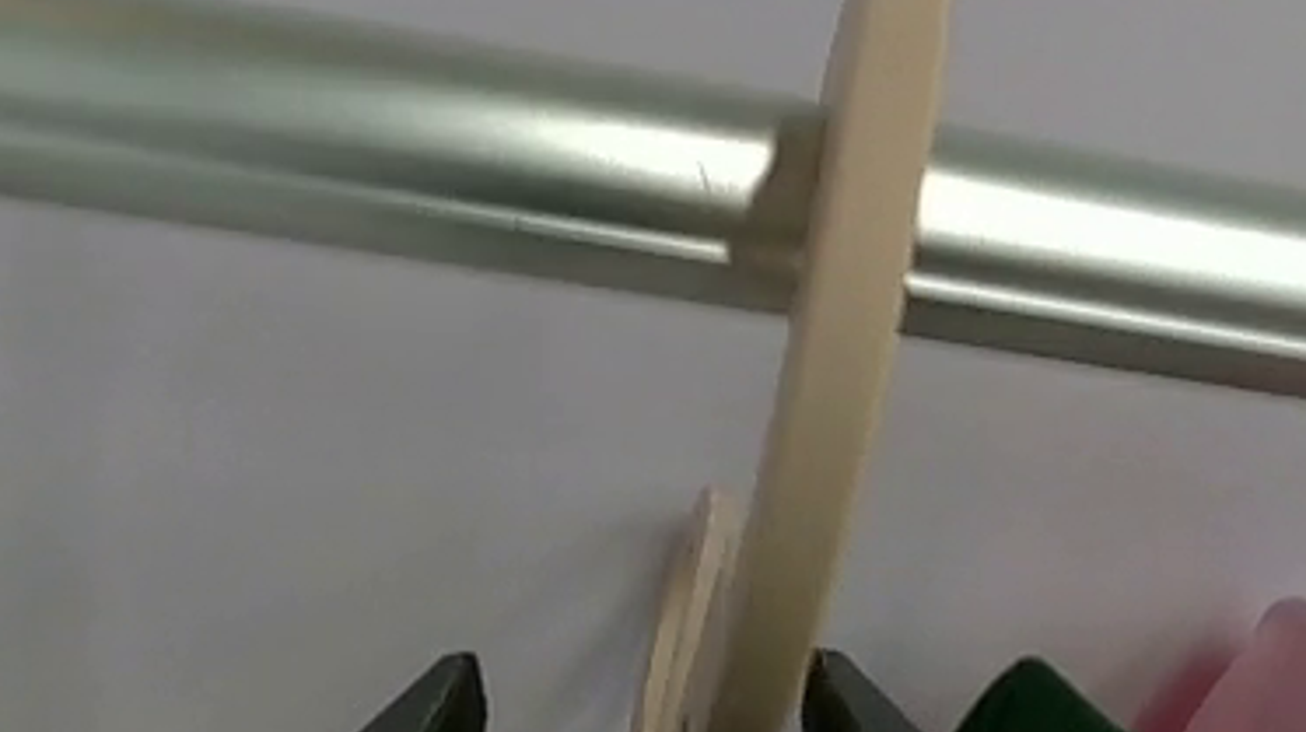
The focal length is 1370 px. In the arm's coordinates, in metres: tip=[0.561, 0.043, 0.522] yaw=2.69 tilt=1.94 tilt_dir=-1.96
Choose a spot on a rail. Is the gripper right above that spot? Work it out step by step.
Rail: pixel (400, 145)
Spot straight below the gripper: (635, 684)
Error right in the image ≈ -0.028 m
Error up in the image ≈ -0.006 m (as if seen from straight overhead; perspective puts the point's pixel above the landing spot)
Image right, in the arm's axes = (cos(yaw), sin(yaw)) = (cos(2.69), sin(2.69)) = (-0.900, 0.436)
Image up, in the arm's axes = (-sin(yaw), cos(yaw)) = (-0.436, -0.900)
Move = error right × image right + error up × image up = -0.028 × (-0.900, 0.436) + (-0.006) × (-0.436, -0.900) = (0.028, -0.007) m
Target = tip + move = (0.561, 0.043) + (0.028, -0.007) = (0.589, 0.036) m
Distance to move = √(0.028² + (-0.007)²) = 0.029 m
Lined up (within 0.02 m)? 0.029 ≥ 0.02, so no
